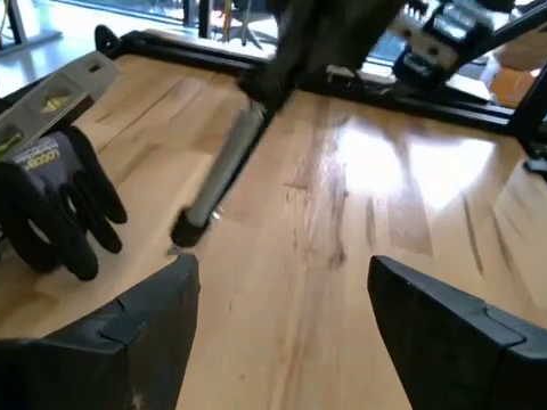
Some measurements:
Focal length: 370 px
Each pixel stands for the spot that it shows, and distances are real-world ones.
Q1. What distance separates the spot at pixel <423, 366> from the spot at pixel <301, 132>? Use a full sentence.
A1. The direct distance between the spot at pixel <423, 366> and the spot at pixel <301, 132> works out to 0.492m.

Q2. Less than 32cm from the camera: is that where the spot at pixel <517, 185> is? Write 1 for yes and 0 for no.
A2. 0

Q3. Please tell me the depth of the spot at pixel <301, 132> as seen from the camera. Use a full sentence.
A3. From where the picture was taken, the spot at pixel <301, 132> is about 0.552m away.

